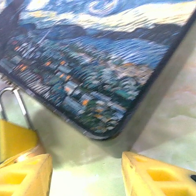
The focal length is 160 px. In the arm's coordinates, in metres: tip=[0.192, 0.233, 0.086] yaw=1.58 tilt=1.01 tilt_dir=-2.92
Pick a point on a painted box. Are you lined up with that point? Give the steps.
Painted box: pixel (86, 61)
Where the gripper would land if lowered vertically: (111, 173)
Gap right in the image ≈ 0.006 m (measured in the arm's xy plane; from this camera angle, the point appears left of the landing spot)
Gap up in the image ≈ 0.065 m
Image right, in the arm's axes = (cos(yaw), sin(yaw)) = (cos(1.58), sin(1.58)) = (-0.009, 1.000)
Image up, in the arm's axes = (-sin(yaw), cos(yaw)) = (-1.000, -0.009)
Move = gap right × image right + gap up × image up = 0.006 × (-0.009, 1.000) + 0.065 × (-1.000, -0.009) = (-0.065, 0.005) m
Target = tip + move = (0.192, 0.233) + (-0.065, 0.005) = (0.127, 0.238) m
Length of the move = √((-0.065)² + 0.005²) = 0.065 m
Lined up (within 0.02 m)? 0.065 ≥ 0.02, so no
